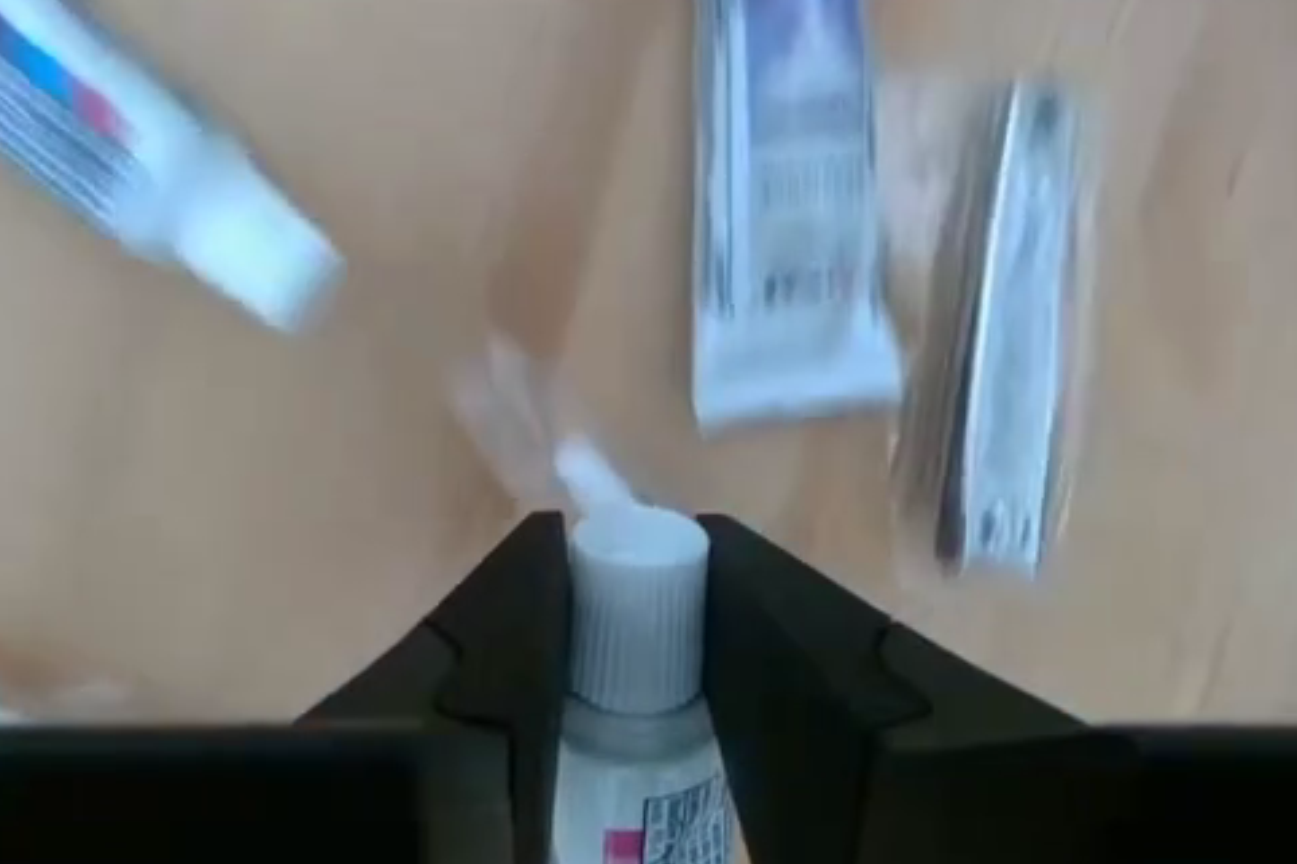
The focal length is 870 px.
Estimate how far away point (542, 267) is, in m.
0.143
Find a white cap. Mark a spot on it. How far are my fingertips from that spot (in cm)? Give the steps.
Where the fingertips would meet: at (634, 561), depth ≈ 11.0 cm
White cap: at (639, 545), depth ≈ 9.3 cm
Ahead = object depth − fingertip depth = 9.3 − 11.0 = -1.7 cm
Right of the fingertips ≈ -0.1 cm
Down from the fingertips ≈ -0.5 cm
Distance = √(ahead² + right² + down²) = √((-1.7)² + (-0.1)² + (-0.5)²) = 1.8 cm
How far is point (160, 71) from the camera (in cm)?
13.3
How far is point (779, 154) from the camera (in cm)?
12.8
